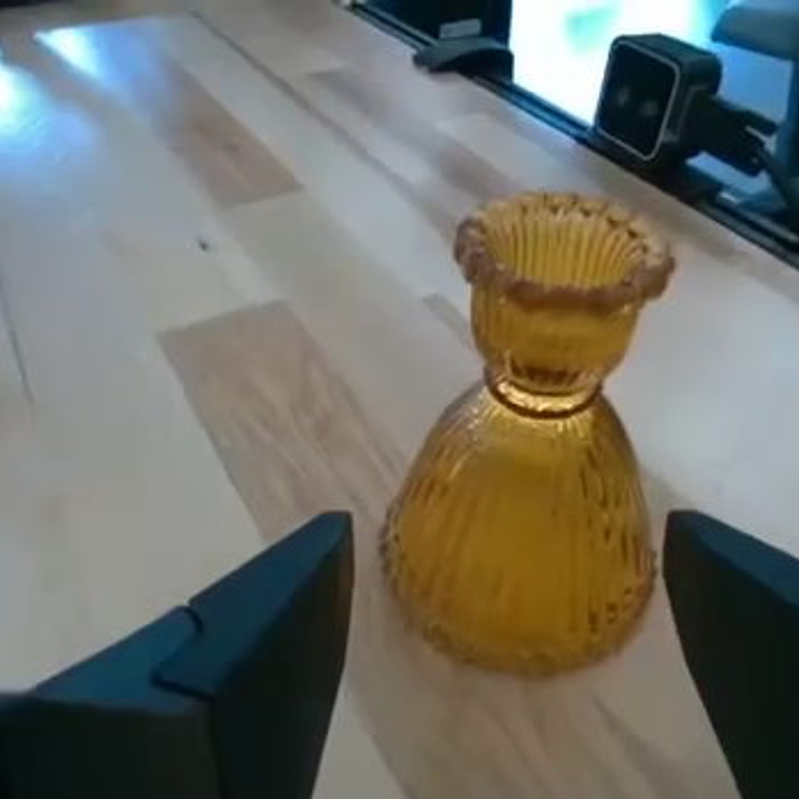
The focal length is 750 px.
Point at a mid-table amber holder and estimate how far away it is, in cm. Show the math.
Location: (515, 540)
Opposite edges: (511, 670), (539, 193)
Size in pixels = sqrt((539 - 511)^2 + (670 - 193)^2) = 478 px
Real size: about 10.8 cm
Distance = focal length * real size / size in pixels = 750 * 10.8 / 478 = 16.9 cm
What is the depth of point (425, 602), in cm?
17.9
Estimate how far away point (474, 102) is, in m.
0.436
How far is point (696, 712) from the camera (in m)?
0.173
